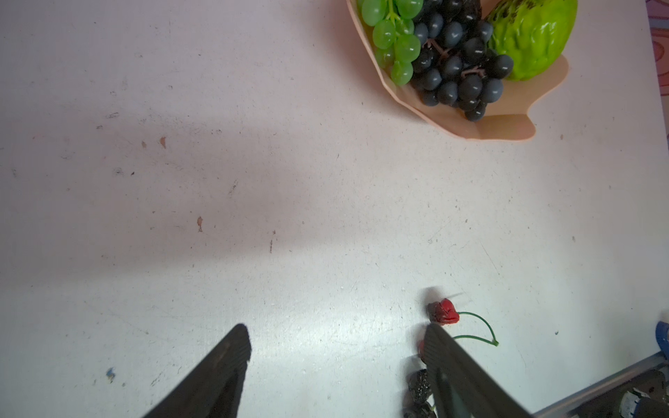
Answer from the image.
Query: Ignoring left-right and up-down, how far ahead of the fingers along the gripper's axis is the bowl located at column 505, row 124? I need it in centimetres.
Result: 17 centimetres
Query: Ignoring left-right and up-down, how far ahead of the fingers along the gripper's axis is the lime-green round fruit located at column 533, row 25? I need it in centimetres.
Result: 18 centimetres
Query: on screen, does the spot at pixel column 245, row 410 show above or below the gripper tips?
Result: Below
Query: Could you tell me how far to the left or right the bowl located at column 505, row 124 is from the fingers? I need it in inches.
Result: 7 inches to the right
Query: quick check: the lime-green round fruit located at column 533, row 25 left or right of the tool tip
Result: Right
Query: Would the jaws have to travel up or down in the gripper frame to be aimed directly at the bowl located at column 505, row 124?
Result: Up
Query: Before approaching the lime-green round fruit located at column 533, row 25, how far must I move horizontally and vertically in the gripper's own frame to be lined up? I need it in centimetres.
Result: 17 centimetres to the right, 13 centimetres up
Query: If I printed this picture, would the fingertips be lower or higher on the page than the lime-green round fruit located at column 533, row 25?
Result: Lower
